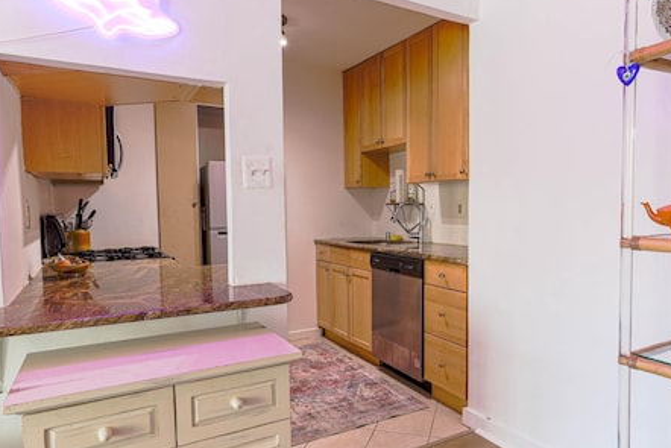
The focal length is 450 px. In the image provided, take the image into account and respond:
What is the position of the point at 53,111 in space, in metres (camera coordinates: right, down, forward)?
(-1.28, -0.51, 2.17)

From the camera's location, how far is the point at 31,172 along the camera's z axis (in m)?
2.07

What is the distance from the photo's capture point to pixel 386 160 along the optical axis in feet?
14.0

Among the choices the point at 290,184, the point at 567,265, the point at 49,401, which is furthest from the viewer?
the point at 290,184

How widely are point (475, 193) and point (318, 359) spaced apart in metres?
2.02

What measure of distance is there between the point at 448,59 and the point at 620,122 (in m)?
1.41

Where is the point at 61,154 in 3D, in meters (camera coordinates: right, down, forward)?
(-1.27, -0.32, 2.20)

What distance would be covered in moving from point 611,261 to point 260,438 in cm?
151

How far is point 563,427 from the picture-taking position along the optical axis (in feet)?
6.45

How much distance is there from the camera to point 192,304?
142 centimetres

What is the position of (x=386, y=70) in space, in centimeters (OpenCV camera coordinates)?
(43, -124, 373)

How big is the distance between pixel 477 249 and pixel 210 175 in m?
1.69

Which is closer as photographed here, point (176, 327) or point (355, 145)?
point (176, 327)

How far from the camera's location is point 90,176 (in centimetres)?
246

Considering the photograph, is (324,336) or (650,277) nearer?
(650,277)

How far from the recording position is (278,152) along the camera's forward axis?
184 centimetres

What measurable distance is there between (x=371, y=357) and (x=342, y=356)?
1.00ft

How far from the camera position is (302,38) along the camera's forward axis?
359 cm

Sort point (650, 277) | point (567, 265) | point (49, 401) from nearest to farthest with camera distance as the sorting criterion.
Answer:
1. point (49, 401)
2. point (650, 277)
3. point (567, 265)

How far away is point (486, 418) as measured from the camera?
2.39 m

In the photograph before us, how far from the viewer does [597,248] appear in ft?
6.02

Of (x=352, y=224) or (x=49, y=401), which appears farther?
(x=352, y=224)

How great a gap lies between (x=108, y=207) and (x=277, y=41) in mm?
1420
